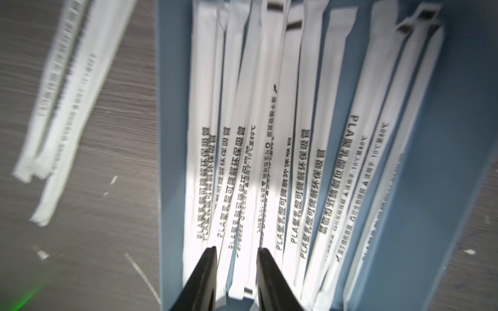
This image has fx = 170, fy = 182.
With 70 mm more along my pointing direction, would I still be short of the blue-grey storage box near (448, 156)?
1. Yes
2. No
2
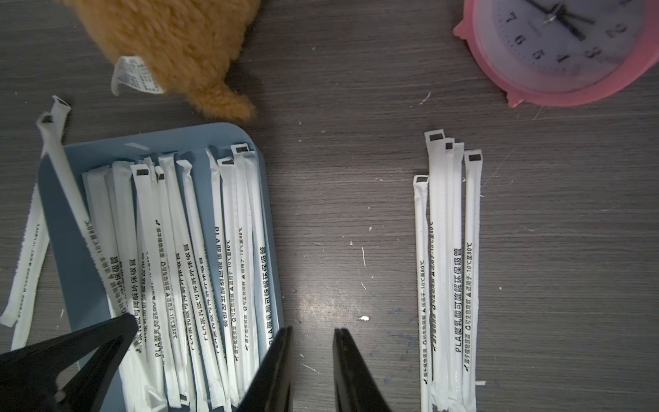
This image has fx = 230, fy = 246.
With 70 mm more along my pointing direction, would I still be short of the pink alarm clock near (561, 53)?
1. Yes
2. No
1
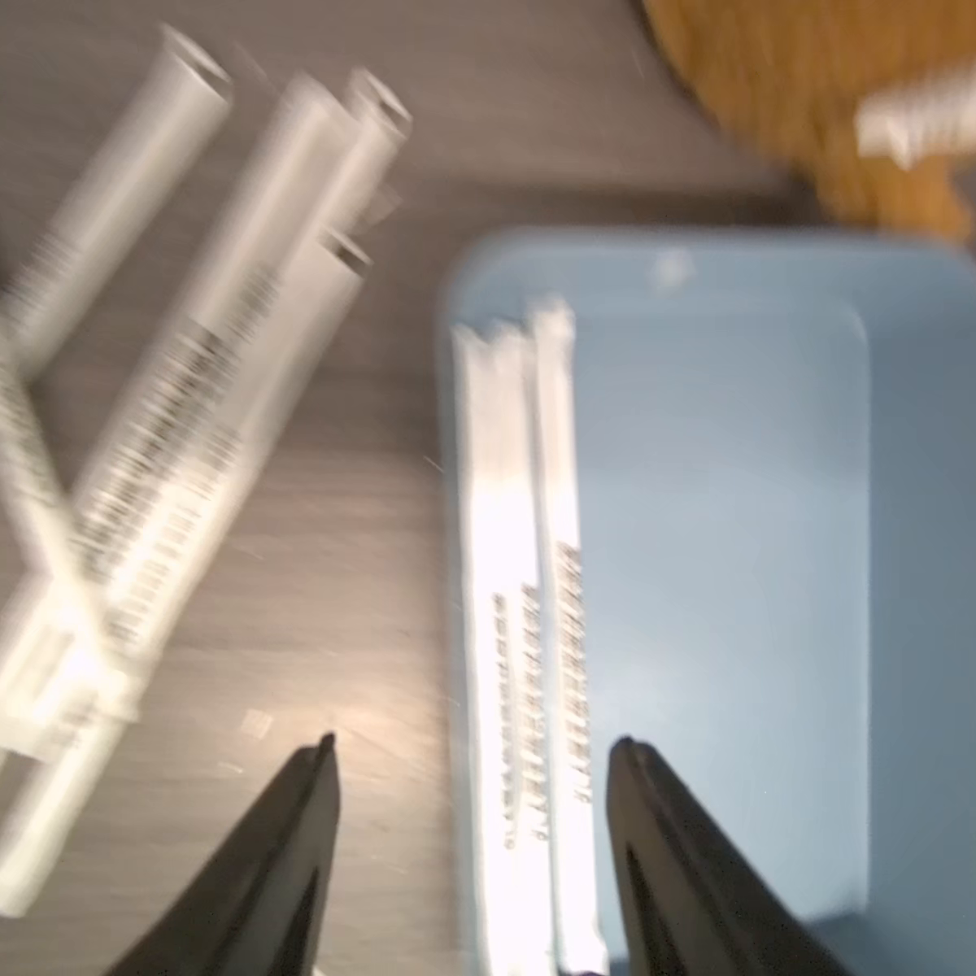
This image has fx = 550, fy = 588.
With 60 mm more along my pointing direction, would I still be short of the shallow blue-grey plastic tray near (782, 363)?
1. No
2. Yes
2
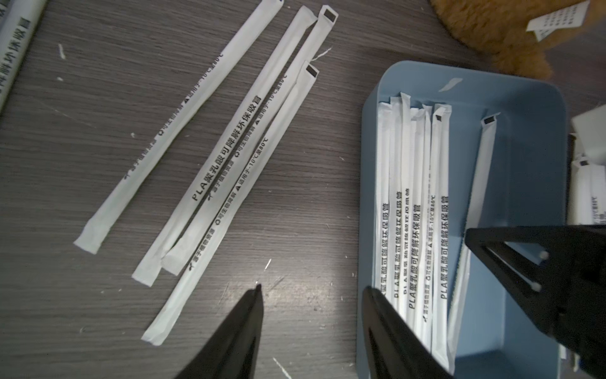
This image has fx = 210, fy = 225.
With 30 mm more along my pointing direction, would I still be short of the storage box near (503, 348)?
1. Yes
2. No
1
